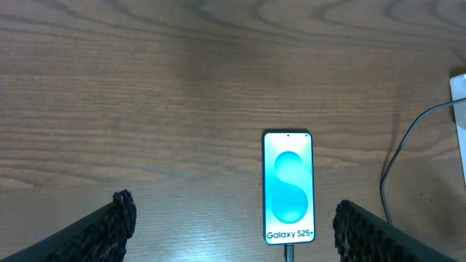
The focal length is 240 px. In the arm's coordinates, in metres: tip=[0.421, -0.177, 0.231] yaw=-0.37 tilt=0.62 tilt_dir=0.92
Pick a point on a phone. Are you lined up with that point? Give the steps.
Phone: pixel (287, 144)
Where the gripper would land if it went straight down: (199, 178)
Offset right in the picture ~ 0.123 m
Offset up in the picture ~ 0.049 m
Picture right, in the arm's axes = (cos(yaw), sin(yaw)) = (cos(-0.37), sin(-0.37)) = (0.932, -0.362)
Picture up, in the arm's axes = (-sin(yaw), cos(yaw)) = (0.362, 0.932)
Move = offset right * picture right + offset up * picture up = 0.123 * (0.932, -0.362) + 0.049 * (0.362, 0.932) = (0.132, 0.001) m
Target = tip + move = (0.421, -0.177) + (0.132, 0.001) = (0.553, -0.176) m
Length of the move = sqrt(0.132**2 + 0.001**2) = 0.132 m
Lined up (within 0.02 m)? 0.132 >= 0.02, so no
